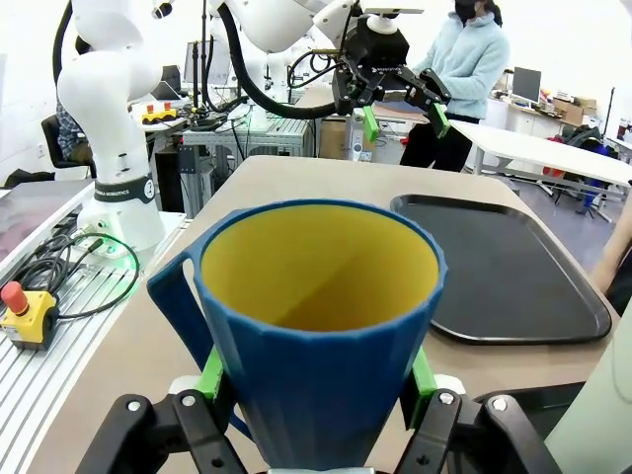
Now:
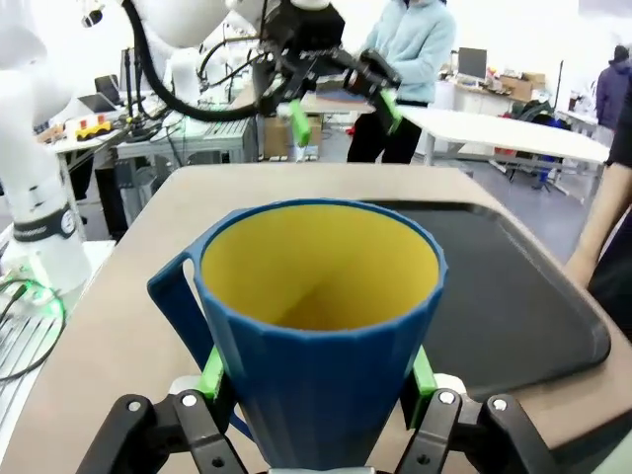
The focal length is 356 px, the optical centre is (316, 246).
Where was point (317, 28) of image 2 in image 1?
[386, 49]
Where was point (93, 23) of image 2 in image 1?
[163, 15]
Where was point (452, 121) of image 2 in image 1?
[501, 138]
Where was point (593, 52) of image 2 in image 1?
out of view
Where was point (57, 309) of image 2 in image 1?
[131, 263]
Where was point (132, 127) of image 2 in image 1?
[197, 117]
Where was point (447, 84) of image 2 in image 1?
[501, 103]
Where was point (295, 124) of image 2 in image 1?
[367, 124]
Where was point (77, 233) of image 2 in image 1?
[155, 201]
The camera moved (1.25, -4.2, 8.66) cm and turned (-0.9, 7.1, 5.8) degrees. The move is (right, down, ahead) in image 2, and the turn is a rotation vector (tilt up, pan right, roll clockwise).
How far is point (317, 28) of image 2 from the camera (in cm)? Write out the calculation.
In image 1: (386, 49)
Lens distortion: too large to triangulate
Estimated depth ≈ 30.6 cm
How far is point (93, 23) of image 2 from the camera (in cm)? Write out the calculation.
In image 1: (163, 15)
Lens distortion: too large to triangulate
Estimated depth ≈ 153.4 cm
